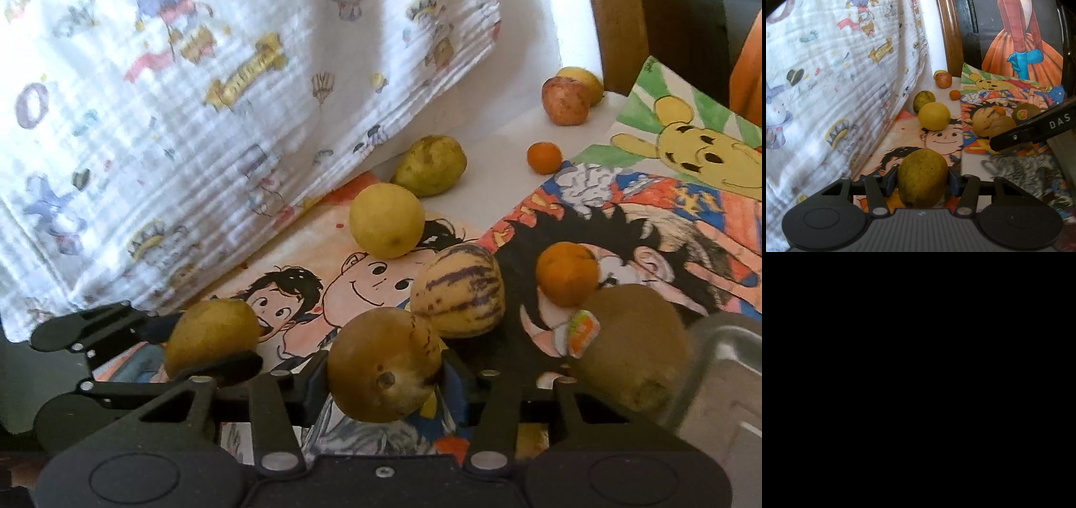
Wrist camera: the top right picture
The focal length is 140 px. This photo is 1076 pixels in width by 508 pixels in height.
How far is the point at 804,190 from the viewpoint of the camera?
88 millimetres

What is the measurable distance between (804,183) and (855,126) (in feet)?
0.293

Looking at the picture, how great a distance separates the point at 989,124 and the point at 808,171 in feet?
0.792

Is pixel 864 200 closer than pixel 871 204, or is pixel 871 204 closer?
pixel 871 204

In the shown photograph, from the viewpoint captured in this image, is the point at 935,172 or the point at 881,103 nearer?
the point at 935,172

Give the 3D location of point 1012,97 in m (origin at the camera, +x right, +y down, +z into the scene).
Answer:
(0.256, -0.105, 0.340)

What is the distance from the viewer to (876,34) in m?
0.165

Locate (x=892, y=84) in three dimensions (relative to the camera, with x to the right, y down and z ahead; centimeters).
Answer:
(-5.0, -8.3, 22.7)

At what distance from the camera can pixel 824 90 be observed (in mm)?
109

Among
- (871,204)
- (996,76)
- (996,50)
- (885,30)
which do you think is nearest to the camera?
(871,204)

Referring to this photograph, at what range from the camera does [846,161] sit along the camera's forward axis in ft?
0.463

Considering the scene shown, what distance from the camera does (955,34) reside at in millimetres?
471

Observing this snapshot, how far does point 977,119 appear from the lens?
0.222 meters

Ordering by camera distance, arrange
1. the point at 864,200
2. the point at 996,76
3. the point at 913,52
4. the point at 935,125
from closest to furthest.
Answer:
the point at 864,200 → the point at 935,125 → the point at 913,52 → the point at 996,76

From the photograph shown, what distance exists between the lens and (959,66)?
1.811ft

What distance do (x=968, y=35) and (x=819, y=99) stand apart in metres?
0.808

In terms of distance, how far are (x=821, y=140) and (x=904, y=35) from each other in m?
0.306

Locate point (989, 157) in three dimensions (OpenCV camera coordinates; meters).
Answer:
(0.097, 0.033, 0.188)

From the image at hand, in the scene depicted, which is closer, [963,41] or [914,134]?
[914,134]

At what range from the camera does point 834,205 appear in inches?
2.16

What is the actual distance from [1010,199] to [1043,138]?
0.069 m

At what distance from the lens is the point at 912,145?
0.824ft

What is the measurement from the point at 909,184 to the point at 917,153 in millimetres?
30
